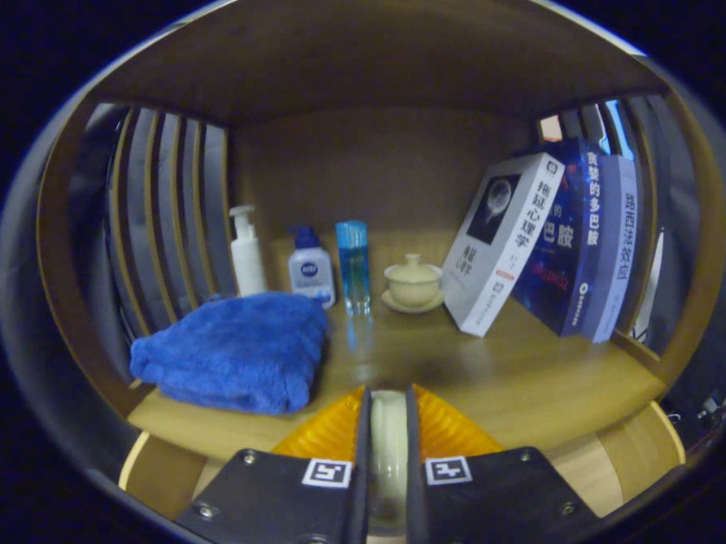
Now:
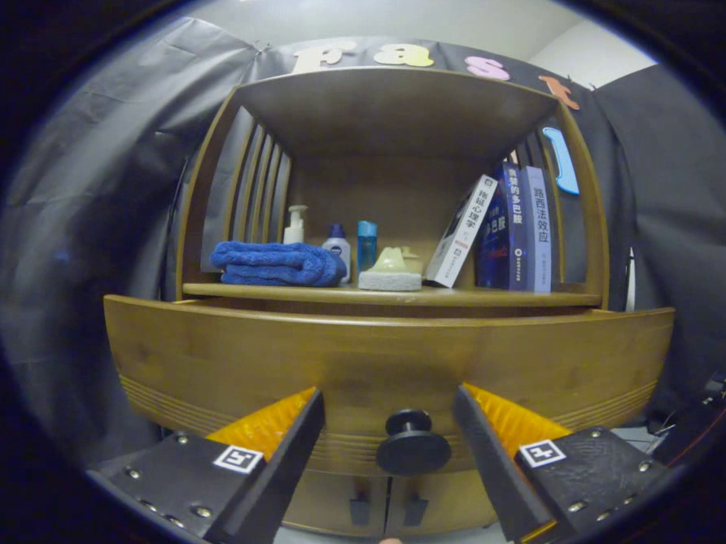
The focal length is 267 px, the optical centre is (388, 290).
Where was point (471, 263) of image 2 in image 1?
hidden
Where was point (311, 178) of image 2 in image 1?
[260, 151]
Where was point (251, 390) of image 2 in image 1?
out of view
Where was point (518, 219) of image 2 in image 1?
[593, 239]
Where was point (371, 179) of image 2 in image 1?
[351, 141]
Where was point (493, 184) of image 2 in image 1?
[559, 170]
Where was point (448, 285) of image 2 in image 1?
[479, 334]
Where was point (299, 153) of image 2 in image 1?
[236, 119]
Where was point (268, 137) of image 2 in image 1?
[175, 115]
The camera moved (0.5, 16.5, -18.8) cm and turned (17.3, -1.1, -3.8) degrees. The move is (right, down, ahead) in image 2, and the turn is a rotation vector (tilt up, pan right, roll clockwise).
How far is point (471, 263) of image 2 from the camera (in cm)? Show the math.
Match in image 1: hidden, so can't triangulate
Estimated depth ≈ 61.5 cm
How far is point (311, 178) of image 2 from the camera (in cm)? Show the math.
Match in image 1: (260, 151)
Lens distortion: too large to triangulate
Estimated depth ≈ 61.2 cm
